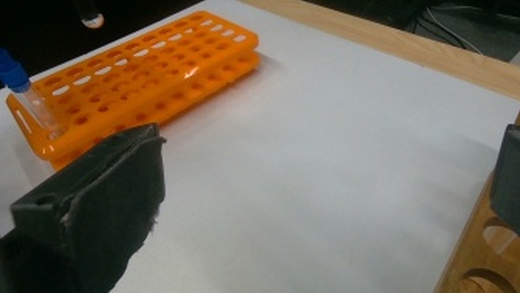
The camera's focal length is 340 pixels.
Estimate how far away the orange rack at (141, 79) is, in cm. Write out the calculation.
True span: about 24.1 cm
Edges: (25, 134), (255, 34)
Span in the image = sqrt((255 - 25)^2 + (134 - 34)^2) = 251 px
Depth = focal length * true span / span in the image = 340 * 24.1 / 251 = 32.6 cm
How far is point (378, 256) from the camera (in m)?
0.234
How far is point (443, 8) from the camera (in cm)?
184.7
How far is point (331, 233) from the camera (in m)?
0.250
